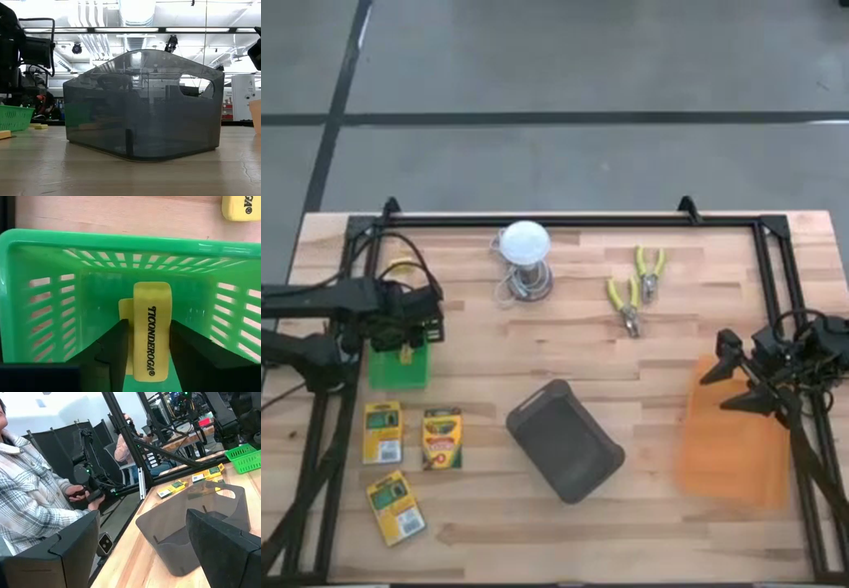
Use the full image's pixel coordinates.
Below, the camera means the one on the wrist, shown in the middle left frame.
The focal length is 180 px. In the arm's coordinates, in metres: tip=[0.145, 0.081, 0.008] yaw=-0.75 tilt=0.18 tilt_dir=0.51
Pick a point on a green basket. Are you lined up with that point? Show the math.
Green basket: at (21, 261)
Spot straight below the gripper: (148, 326)
Gap right in the picture ≈ -0.052 m
Gap up in the picture ≈ 0.040 m
Picture right, in the arm's axes = (cos(yaw), sin(yaw)) = (cos(-0.75), sin(-0.75)) = (0.732, -0.682)
Picture up, in the arm's axes = (-sin(yaw), cos(yaw)) = (0.682, 0.732)
Move = gap right · picture right + gap up · picture up = -0.052 · (0.732, -0.682) + 0.040 · (0.682, 0.732) = (-0.011, 0.065) m
New position = tip + move = (0.145, 0.081) + (-0.011, 0.065) = (0.134, 0.146) m
Distance to move = √((-0.011)² + 0.065²) = 0.066 m
Lined up (within 0.02 m)? 0.066 ≥ 0.02, so no
